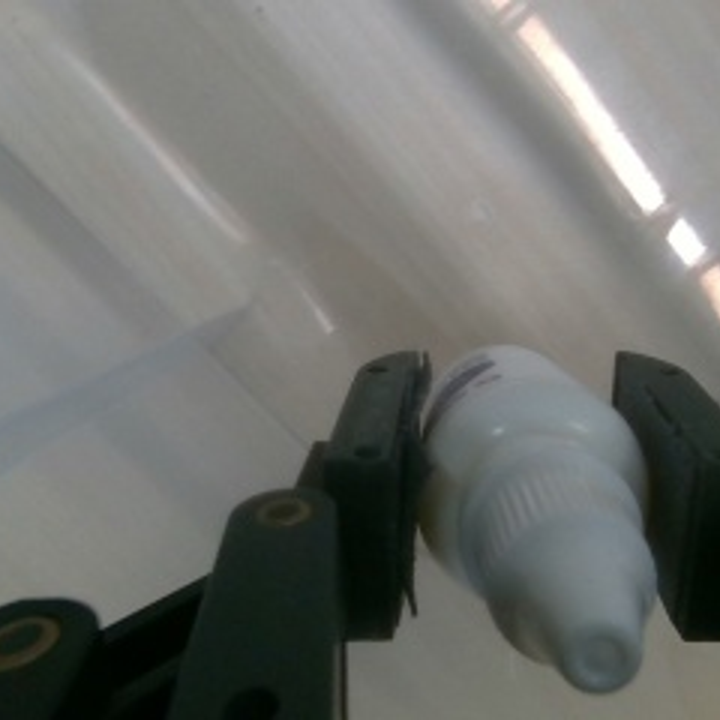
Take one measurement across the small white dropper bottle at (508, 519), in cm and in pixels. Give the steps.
Physical span ≈ 2.9 cm
Opposite edges: (421, 519), (643, 519)
Span in the image = 643 - 421 = 222 px
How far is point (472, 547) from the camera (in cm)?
7.7
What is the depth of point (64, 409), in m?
0.162
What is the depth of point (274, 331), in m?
0.157
